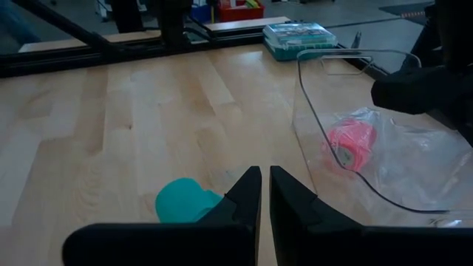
1. Along the approach axis only, how far from the fingertips to the compact teal roll, in inches? Use a full sentence.
Ignoring sideways offset, the compact teal roll is ahead of the fingertips along the gripper's axis by 3.5 inches.
2. I'm trying to aim at the compact teal roll — tell me the sideways and up/down shift. Answer in inches. Use a full sentence.
Lining the jaws up with the compact teal roll requires a translation of 2.3 inches left and 3.2 inches down.
